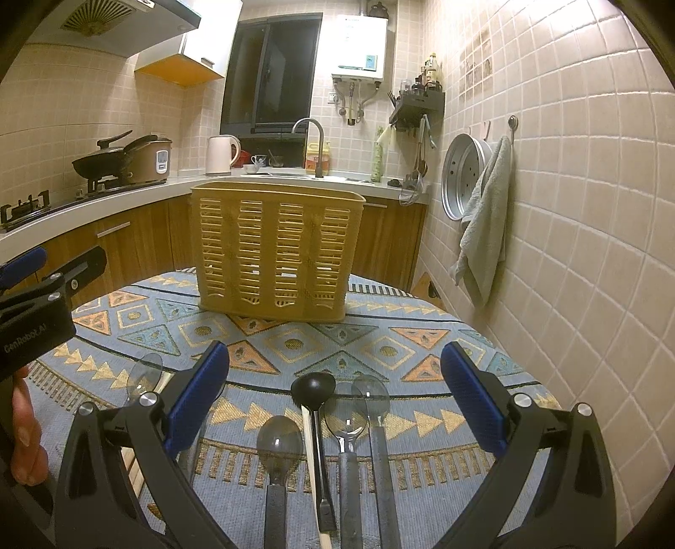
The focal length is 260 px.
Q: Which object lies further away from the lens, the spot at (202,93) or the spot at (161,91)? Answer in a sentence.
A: The spot at (202,93) is more distant.
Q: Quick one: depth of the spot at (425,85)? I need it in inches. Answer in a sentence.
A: Its depth is about 35.4 in.
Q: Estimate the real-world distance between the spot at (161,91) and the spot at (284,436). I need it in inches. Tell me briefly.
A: About 74.0 in apart.
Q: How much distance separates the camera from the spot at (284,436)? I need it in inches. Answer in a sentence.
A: I'd say 6.4 in.
